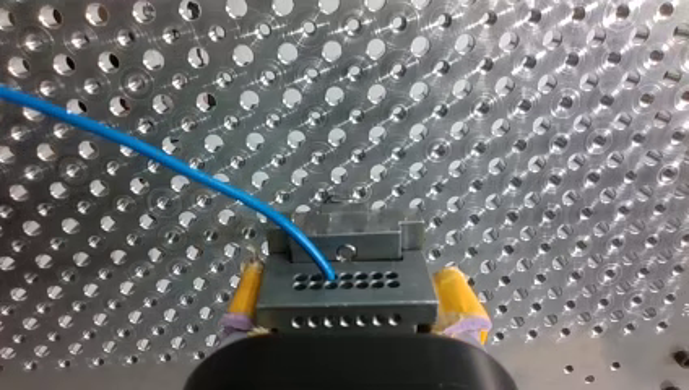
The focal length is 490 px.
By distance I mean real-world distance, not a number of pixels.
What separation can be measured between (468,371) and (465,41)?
0.175m

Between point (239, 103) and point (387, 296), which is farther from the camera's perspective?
point (239, 103)

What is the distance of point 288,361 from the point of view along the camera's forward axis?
86mm

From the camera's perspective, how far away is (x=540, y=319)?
11.50 inches

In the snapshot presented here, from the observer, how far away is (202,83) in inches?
8.89

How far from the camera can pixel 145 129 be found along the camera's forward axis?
0.234 m

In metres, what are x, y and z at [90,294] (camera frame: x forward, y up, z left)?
(0.273, -0.048, 0.142)

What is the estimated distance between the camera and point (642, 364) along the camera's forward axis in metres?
0.311

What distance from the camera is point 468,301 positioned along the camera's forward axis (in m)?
0.114

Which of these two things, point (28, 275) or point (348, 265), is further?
point (28, 275)

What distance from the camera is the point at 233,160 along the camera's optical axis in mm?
244

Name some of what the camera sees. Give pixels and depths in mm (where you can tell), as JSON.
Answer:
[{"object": "blue cable", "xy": [164, 163]}, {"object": "grey connector block", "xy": [346, 293], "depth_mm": 108}]

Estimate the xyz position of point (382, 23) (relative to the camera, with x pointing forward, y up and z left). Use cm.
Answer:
(21.8, 8.2, -1.6)

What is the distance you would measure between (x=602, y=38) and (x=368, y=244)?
0.581ft

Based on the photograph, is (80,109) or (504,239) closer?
(80,109)

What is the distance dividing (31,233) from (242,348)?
22.0 cm

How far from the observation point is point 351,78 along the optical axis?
22.8 centimetres

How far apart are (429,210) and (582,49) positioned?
0.339ft
